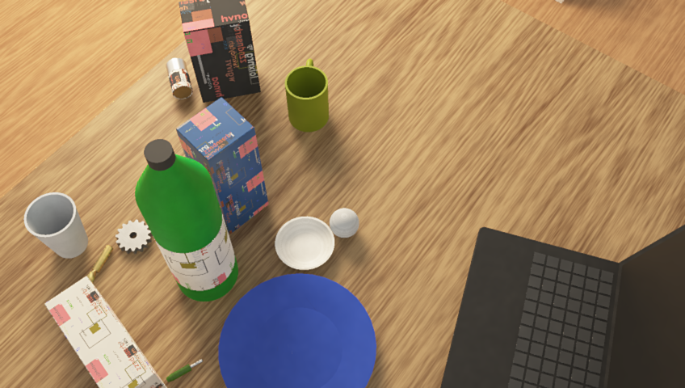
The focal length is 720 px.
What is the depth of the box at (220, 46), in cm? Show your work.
Actual span ~ 9.5 cm
Endpoints: (189, 52), (252, 42)
Apparent span = sqrt((252 - 189)**2 + (52 - 42)**2) = 64 px
Distance from the camera = focal length * actual span / apparent span = 720 * 9.5 / 64 = 106.9 cm
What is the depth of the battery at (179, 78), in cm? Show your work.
Actual span ~ 6.9 cm
Endpoints: (174, 58), (184, 98)
Apparent span = sqrt((184 - 174)**2 + (98 - 58)**2) = 41 px
Distance from the camera = focal length * actual span / apparent span = 720 * 6.9 / 41 = 121.2 cm
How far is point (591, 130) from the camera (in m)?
1.140
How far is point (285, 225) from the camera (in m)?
1.034
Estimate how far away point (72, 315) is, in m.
0.885
